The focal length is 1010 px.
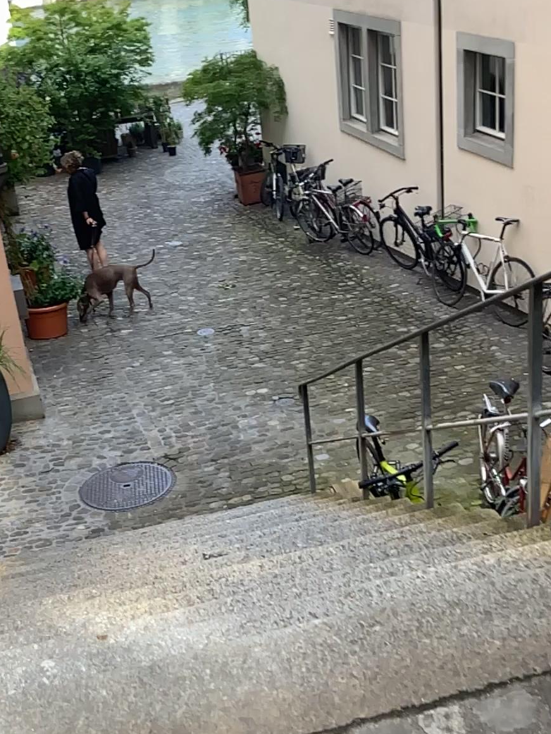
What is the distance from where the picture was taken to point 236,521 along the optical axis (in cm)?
450

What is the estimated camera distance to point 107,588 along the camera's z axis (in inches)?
147

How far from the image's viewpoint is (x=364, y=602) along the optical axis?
7.83 feet

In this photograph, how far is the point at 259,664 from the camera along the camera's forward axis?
83.6 inches

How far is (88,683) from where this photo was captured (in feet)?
7.09

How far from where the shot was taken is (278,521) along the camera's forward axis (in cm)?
432

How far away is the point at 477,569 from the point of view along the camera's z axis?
2612 mm

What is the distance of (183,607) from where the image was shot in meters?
2.99
